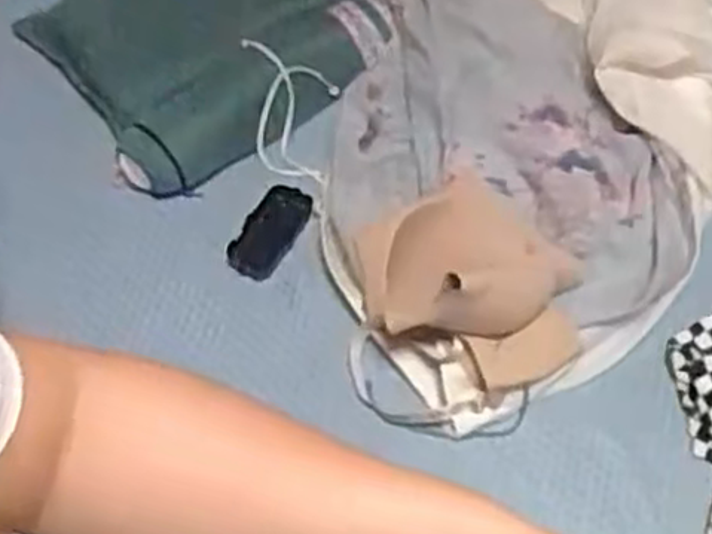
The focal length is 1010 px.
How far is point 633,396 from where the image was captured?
97.2cm

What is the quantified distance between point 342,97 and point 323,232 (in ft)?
0.555

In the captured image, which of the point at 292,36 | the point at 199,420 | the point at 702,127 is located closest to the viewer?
the point at 199,420

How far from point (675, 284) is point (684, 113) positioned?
8.26 inches

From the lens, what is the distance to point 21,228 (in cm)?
113.4

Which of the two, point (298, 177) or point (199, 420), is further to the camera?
point (298, 177)

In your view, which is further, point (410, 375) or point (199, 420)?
point (410, 375)

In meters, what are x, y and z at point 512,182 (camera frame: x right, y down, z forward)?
(0.165, -0.090, 1.055)

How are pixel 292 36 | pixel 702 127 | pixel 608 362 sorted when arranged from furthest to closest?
pixel 292 36, pixel 702 127, pixel 608 362

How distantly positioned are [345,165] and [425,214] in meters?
0.127

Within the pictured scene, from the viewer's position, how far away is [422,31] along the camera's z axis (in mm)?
1171

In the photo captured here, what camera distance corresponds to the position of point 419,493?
15.55 inches

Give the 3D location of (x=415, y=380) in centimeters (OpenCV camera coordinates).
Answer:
(5.9, 11.2, 99.8)

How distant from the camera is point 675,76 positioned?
106.3 centimetres

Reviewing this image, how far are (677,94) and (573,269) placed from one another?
9.16 inches

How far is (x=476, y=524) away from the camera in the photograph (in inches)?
14.96

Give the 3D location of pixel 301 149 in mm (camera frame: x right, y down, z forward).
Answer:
(-60, -132, 1152)

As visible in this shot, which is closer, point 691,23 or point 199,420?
point 199,420

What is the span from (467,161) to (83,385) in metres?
0.689

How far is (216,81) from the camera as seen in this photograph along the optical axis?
1.183 m

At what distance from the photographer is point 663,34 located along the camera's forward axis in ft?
3.522

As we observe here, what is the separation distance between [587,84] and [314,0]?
0.358 m

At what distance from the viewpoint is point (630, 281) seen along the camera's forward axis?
0.998 m
